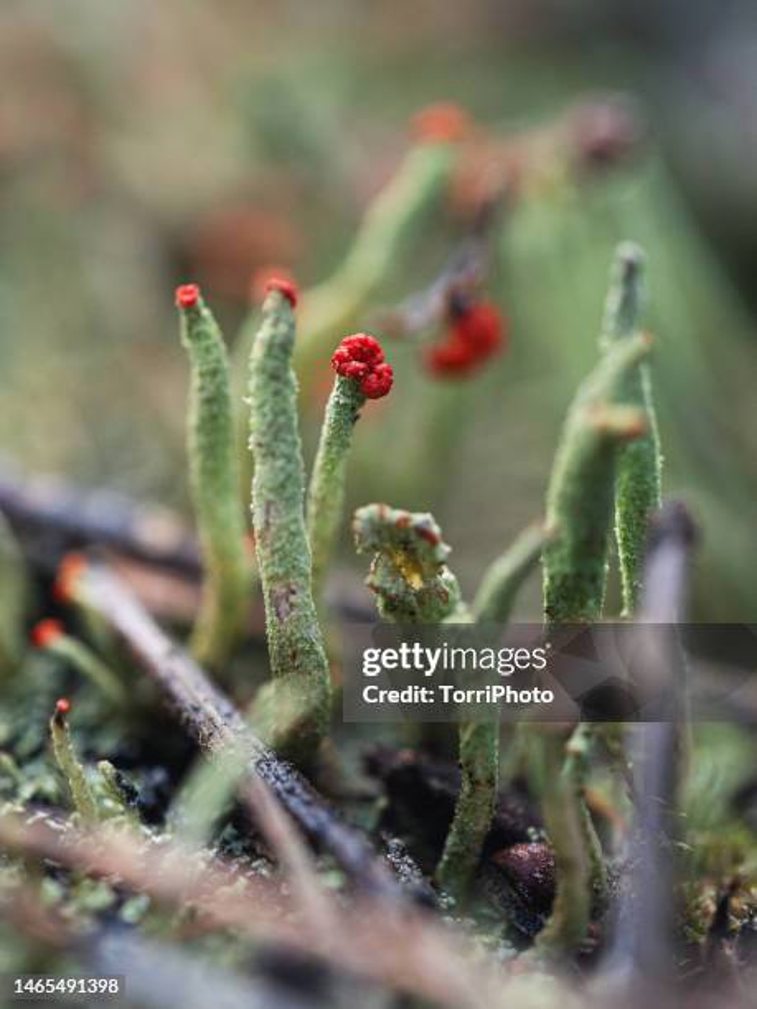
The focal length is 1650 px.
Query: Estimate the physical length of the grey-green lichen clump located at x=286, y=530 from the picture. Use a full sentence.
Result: Judging from the image, the grey-green lichen clump located at x=286, y=530 is about 1.8 cm long.
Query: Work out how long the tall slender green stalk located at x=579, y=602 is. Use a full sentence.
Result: The estimate for the length of the tall slender green stalk located at x=579, y=602 is 2.1 cm.
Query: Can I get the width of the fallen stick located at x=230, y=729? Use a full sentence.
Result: A gripper closing on the fallen stick located at x=230, y=729 needs an opening of about 0.2 cm.
